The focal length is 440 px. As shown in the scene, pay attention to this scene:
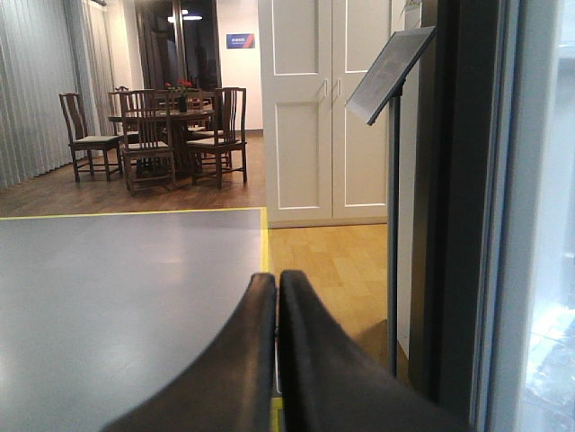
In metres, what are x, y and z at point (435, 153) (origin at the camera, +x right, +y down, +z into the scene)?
(0.174, -0.046, 0.493)

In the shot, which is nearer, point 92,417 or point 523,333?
point 523,333

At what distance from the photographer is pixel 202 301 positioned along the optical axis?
2266 millimetres

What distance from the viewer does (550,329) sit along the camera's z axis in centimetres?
58.3

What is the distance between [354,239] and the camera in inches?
121.19

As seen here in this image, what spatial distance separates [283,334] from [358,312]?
2.096 metres

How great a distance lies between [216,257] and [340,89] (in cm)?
144.7

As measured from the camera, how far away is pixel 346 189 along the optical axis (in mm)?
3345

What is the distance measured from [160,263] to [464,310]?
2533mm

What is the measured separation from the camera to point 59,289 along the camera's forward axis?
250.5 centimetres

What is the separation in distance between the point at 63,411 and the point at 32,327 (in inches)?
28.38

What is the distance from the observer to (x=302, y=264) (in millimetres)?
2701

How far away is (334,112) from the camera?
3.187 metres

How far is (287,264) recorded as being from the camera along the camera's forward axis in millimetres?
2712

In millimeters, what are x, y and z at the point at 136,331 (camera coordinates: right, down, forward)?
(-642, 619, 2024)

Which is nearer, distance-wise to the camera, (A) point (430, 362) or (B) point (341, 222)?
(A) point (430, 362)
